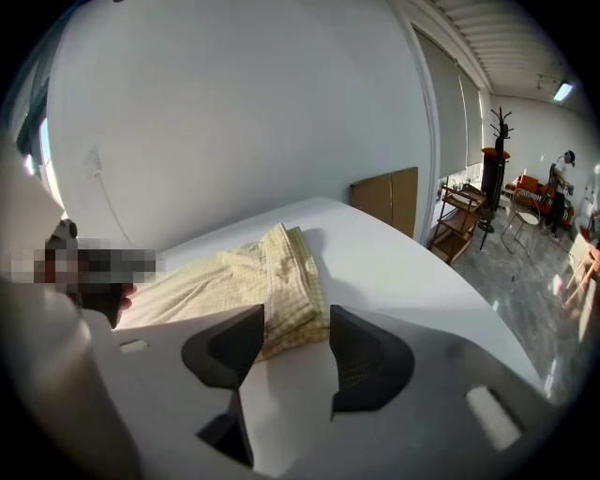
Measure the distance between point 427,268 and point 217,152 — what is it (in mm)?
616

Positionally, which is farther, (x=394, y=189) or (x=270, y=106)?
(x=394, y=189)

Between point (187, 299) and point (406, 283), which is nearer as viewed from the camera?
point (406, 283)

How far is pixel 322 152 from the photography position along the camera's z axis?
0.523 metres

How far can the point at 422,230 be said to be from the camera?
1052 mm

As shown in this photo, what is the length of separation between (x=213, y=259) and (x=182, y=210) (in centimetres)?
38.0

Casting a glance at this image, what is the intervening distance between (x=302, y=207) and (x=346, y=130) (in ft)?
1.450

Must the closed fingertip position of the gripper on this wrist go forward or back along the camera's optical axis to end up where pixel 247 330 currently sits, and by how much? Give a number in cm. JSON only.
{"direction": "back", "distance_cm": 3.4}

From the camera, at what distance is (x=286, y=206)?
433 mm

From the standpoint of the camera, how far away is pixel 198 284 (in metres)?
0.184

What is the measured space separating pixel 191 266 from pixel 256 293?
0.624 feet

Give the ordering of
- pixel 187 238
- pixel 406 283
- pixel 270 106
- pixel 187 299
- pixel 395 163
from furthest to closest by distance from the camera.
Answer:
1. pixel 395 163
2. pixel 187 238
3. pixel 270 106
4. pixel 187 299
5. pixel 406 283

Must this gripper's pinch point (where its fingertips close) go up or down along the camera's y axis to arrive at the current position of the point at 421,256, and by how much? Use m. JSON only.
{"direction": "up", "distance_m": 0.029}

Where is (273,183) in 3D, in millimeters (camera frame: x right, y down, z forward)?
(-103, -207, 520)

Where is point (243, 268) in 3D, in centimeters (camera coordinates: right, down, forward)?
(-8.4, 4.7, 19.9)

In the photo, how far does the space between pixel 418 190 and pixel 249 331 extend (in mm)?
1216

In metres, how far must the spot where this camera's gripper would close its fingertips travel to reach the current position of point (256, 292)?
0.068

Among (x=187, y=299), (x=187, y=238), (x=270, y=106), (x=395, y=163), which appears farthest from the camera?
(x=395, y=163)

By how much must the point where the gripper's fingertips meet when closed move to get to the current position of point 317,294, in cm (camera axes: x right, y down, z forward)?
(2.5, 0.7, 3.3)

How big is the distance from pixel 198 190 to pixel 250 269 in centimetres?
44.7

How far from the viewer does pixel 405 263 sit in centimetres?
14.2

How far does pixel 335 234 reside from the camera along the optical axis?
23.1 centimetres

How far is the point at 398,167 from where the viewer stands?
67.4cm

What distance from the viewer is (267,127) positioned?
426 millimetres

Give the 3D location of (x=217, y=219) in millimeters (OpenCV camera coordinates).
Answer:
(-321, -67, 507)

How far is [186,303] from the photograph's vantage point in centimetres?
15.5
